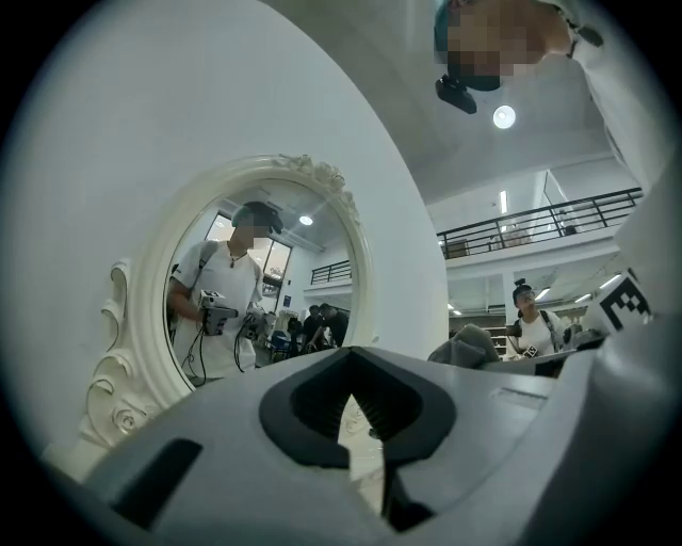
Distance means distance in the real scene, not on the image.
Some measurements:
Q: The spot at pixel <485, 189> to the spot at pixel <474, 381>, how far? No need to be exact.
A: 568 centimetres
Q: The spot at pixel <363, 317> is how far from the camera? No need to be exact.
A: 47 centimetres
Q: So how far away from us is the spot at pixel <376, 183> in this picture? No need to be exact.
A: 69 centimetres
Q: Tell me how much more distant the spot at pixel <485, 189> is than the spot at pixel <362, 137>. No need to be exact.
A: 269 centimetres
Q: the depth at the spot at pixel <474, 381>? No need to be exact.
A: 5 centimetres
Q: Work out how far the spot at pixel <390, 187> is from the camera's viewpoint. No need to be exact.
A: 81 centimetres
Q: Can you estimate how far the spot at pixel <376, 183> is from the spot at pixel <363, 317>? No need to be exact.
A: 59 centimetres
